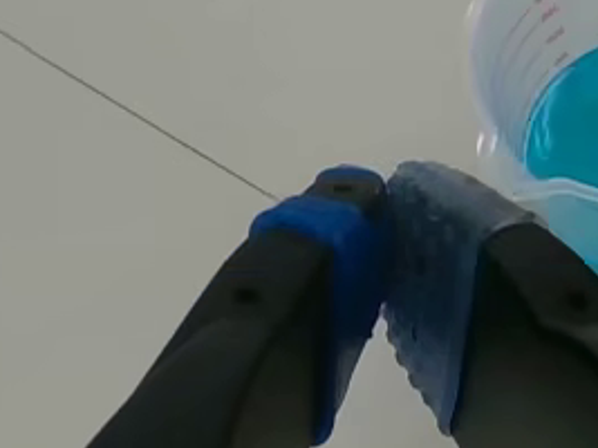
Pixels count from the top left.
How far away from the viewer does pixel (x=207, y=187) sit (m)? Roughly is fine. Return JSON.

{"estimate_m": 0.34}

depth from camera for pixel (x=361, y=269)
I need it in m. Roughly is fine. Return JSON.

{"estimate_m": 0.10}

How far apart, point to point, are pixel (x=361, y=269) and pixel (x=207, y=187) (m)? Roughly is fine. Return JSON.

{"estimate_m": 0.25}

Please tell me the depth of pixel (x=451, y=19) as seen from the camera. I need it in m. Roughly is fine. Return JSON.

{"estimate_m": 0.33}

Could you estimate how far pixel (x=195, y=245) is from the camera (m)? Roughly is fine. Return JSON.

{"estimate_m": 0.34}

